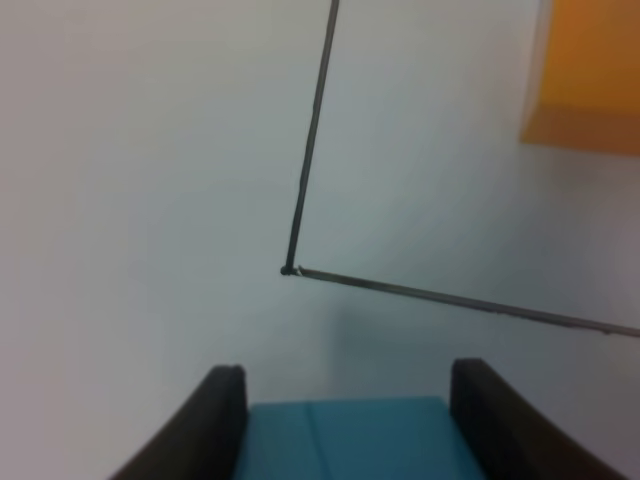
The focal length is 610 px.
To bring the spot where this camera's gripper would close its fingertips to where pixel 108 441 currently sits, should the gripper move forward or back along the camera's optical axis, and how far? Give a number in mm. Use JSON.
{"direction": "back", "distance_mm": 24}

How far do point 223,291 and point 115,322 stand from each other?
0.038 metres

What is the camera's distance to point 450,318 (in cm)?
18.2

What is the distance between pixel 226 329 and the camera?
0.640ft

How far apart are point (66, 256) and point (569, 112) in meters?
0.161

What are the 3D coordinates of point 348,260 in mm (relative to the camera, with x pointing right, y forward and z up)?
(8, 189, -6)

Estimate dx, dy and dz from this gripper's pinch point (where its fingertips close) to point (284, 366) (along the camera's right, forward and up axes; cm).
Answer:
(-1.4, 7.0, -0.9)

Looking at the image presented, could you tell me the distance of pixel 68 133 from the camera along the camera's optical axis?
21.2 centimetres

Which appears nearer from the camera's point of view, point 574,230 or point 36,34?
point 574,230

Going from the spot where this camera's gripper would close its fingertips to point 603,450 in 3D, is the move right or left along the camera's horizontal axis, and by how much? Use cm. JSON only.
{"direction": "right", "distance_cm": 4.1}

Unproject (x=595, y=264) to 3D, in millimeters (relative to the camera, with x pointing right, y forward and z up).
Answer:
(78, 175, -7)

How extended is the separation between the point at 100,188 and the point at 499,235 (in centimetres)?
13.1

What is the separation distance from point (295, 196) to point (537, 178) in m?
0.073

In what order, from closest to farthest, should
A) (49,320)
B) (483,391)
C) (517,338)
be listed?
(483,391) → (517,338) → (49,320)

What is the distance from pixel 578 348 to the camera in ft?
0.571

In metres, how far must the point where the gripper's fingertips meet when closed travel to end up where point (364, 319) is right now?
0.069

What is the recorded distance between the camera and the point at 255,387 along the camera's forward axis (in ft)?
0.628

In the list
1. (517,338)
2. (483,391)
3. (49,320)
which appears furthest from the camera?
(49,320)

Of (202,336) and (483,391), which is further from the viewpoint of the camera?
(202,336)

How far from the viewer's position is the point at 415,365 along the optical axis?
0.183m

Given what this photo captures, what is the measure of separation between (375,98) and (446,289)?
64 millimetres

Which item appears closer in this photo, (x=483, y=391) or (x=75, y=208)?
(x=483, y=391)

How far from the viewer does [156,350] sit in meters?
0.199

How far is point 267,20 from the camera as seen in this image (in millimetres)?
203

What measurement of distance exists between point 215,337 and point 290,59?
0.307 ft

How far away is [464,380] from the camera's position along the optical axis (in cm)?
12.0

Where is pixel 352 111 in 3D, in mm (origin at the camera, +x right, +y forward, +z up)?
(10, 194, 41)
